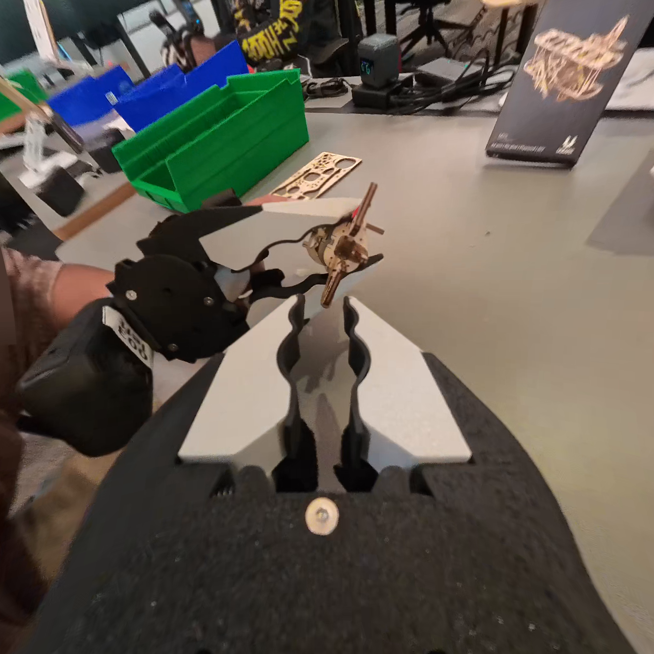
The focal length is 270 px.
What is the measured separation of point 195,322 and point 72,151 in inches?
53.24

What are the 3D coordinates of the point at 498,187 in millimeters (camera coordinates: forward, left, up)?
(321, -201, 163)

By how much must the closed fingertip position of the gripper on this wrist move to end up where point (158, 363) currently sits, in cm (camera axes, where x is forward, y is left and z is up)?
(15.3, 18.7, -5.6)

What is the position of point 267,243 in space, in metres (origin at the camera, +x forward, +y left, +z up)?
(0.162, 0.035, 0.049)

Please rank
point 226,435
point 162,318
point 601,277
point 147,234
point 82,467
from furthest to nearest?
point 147,234 > point 82,467 > point 601,277 > point 162,318 > point 226,435

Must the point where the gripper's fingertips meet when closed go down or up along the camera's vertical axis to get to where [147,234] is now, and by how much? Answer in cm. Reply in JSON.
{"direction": "up", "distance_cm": 15.0}

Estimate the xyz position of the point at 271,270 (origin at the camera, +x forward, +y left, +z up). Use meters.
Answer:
(0.211, 0.043, 0.043)

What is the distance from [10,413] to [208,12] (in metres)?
5.636

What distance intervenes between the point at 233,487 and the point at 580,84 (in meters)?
0.449

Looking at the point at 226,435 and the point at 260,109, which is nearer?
the point at 226,435

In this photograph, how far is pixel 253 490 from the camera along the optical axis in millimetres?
56

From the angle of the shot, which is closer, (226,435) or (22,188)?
(226,435)

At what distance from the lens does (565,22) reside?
27.4 cm

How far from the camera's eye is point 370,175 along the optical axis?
1.341ft

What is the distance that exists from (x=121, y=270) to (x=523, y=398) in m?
0.269

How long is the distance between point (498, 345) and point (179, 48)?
3.325 feet

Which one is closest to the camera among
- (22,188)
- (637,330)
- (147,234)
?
(637,330)

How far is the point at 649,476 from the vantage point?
0.506 feet

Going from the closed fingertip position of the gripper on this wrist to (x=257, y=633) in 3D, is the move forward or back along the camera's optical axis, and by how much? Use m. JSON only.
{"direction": "back", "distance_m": 0.115}

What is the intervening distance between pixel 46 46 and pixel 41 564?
2.451 metres

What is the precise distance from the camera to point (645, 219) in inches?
9.69

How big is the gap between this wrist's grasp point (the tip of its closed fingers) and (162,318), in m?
0.103

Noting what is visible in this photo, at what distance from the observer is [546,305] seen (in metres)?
0.226

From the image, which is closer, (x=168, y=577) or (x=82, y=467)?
(x=168, y=577)

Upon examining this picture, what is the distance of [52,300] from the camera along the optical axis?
26.2 centimetres

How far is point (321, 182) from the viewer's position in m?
0.426

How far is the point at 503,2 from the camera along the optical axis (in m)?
0.332
